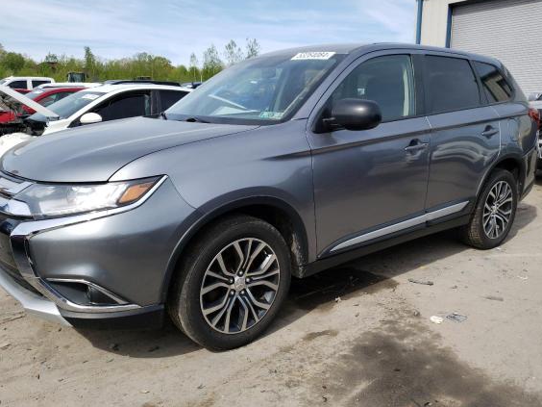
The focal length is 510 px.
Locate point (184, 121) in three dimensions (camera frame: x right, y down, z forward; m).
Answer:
(-0.59, -0.56, 3.50)

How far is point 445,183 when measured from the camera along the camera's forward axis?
13.5 ft

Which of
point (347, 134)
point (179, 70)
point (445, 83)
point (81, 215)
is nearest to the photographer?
point (81, 215)

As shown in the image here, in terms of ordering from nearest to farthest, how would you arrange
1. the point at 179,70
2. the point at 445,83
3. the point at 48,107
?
1. the point at 445,83
2. the point at 48,107
3. the point at 179,70

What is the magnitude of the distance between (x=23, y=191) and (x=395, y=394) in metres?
2.19

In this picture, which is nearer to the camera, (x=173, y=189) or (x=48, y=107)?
(x=173, y=189)

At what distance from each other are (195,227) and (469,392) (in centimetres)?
166

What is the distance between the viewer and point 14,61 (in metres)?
52.1

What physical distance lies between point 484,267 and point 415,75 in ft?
5.81

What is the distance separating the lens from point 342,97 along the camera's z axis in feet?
11.2

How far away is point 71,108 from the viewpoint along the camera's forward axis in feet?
22.1

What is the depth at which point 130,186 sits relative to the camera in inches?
98.8

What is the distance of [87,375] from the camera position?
2811 millimetres

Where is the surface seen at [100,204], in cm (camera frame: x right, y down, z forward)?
(-84, 0, 248)

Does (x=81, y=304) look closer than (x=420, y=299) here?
Yes

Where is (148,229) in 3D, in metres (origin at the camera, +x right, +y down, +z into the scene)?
(-0.60, 0.13, 2.50)

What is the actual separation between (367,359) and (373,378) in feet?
0.66

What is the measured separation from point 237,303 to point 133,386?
2.41 ft

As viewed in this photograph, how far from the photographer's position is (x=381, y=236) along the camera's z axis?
12.2 ft

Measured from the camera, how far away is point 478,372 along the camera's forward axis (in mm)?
2827

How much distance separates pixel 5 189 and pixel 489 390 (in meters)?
2.80

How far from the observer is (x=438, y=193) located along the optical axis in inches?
160

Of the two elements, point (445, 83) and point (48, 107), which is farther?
point (48, 107)
